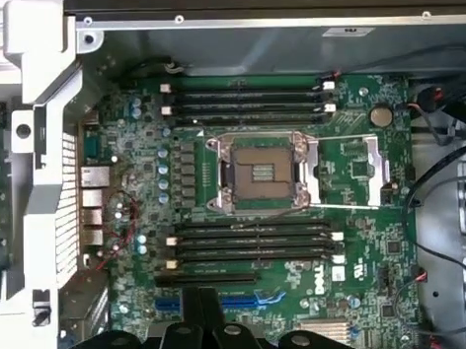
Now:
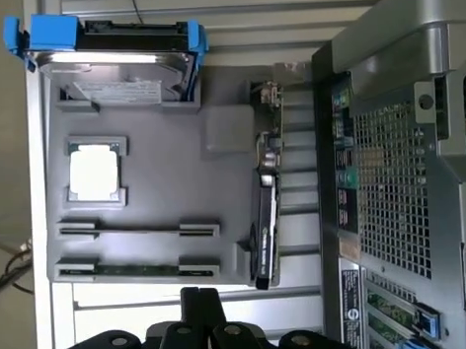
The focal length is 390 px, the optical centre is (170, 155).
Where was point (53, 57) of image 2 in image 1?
out of view
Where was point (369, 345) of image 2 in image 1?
out of view
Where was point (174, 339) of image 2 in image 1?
on the gripper
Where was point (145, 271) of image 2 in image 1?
out of view
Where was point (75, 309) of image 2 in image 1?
out of view
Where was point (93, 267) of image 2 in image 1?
out of view
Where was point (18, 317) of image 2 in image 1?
out of view
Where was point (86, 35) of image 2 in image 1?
out of view
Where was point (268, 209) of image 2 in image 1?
out of view
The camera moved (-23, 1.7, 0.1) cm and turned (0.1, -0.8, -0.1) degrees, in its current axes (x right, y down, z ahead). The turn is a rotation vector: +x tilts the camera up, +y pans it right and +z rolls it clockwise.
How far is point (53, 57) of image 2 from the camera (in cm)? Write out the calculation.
In image 1: out of view, so can't triangulate
Estimated depth ≈ 22.9 cm
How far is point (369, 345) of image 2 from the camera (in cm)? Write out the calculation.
In image 1: out of view, so can't triangulate
Estimated depth ≈ 34.0 cm
